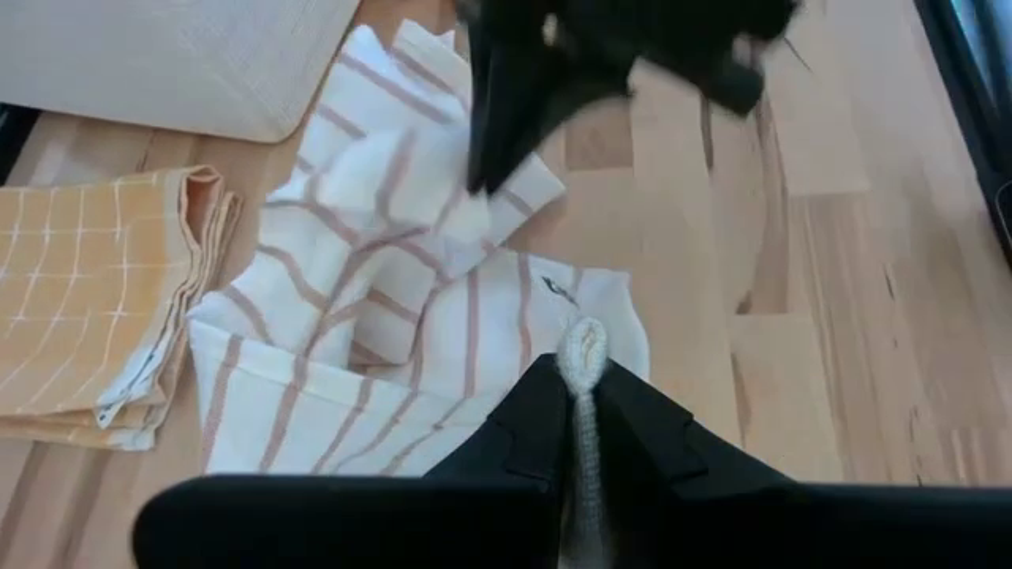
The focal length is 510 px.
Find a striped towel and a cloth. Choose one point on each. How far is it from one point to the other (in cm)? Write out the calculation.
Striped towel: pixel (385, 321), depth ~ 27.4 cm
Cloth: pixel (111, 245), depth ~ 36.7 cm
Gap in the image plane ~ 22.8 cm
Depth gap = 36.7 - 27.4 = 9.3 cm
Total distance = sqrt(gap in the image plane**2 + depth gap**2) = sqrt(22.8**2 + 9.3**2) = 24.6 cm
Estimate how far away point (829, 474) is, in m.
0.243
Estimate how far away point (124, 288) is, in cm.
35.3
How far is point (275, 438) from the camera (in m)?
0.229
